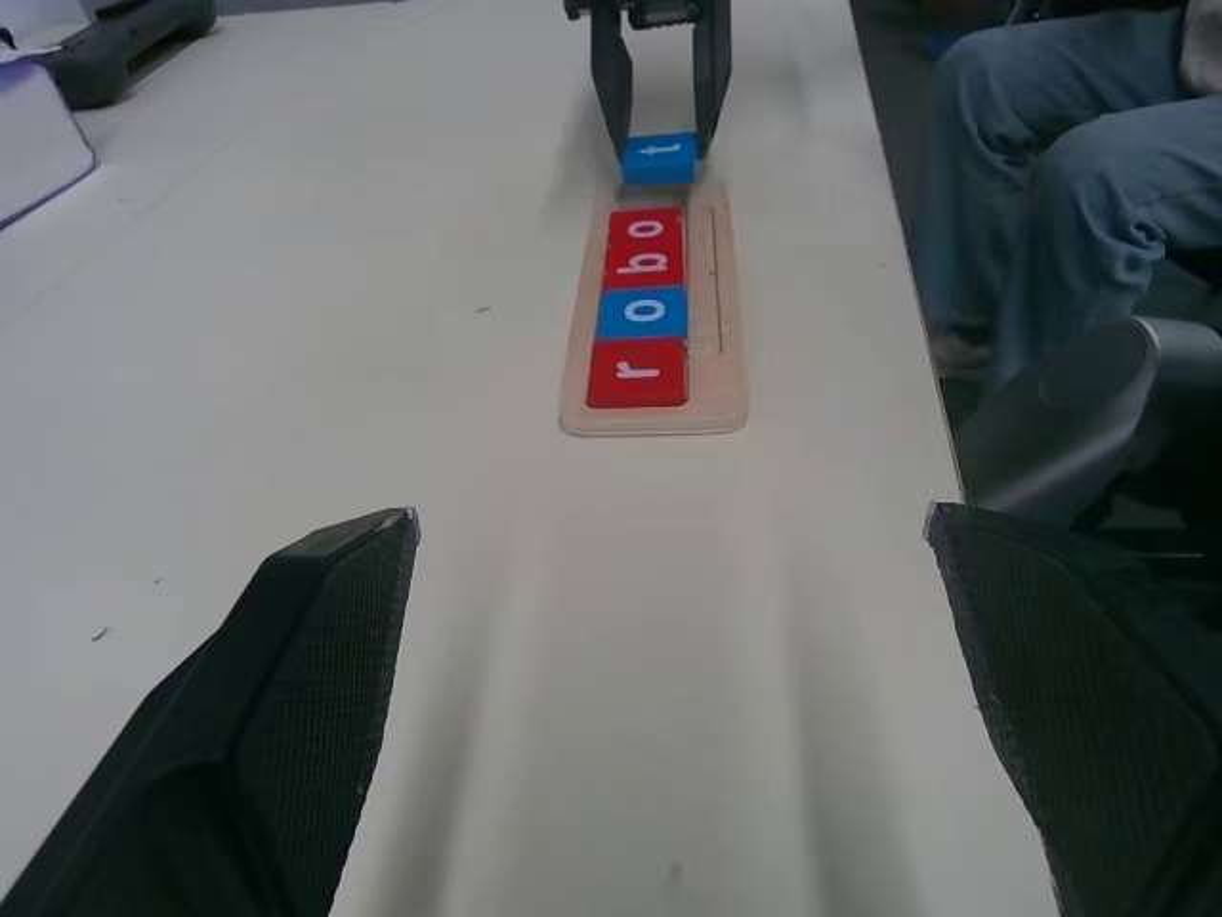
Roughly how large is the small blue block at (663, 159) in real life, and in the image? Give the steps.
True span ≈ 3.1 cm
Endpoints: (623, 159), (695, 159)
Span in pixels = 695 - 623 = 72 px
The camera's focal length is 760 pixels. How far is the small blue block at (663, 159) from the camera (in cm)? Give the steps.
Distance = focal length · true span / span in pixels = 760 · 3.1 / 72 = 32.7 cm
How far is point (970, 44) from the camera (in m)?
0.934
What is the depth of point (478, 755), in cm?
16.2
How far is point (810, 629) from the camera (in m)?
0.176
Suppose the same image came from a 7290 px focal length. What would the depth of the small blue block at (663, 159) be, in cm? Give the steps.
Distance = focal length · true span / span in pixels = 7290 · 3.1 / 72 = 313.9 cm
